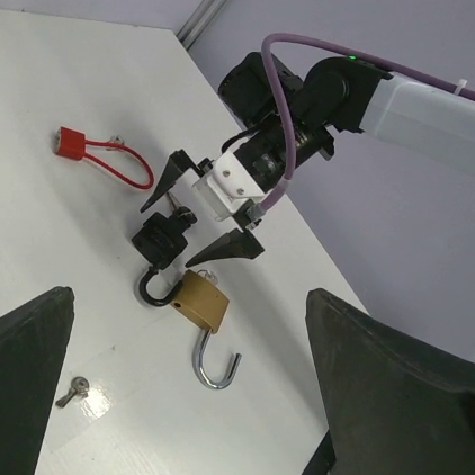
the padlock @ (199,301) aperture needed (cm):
6
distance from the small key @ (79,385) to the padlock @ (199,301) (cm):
17
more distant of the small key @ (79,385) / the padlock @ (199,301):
padlock
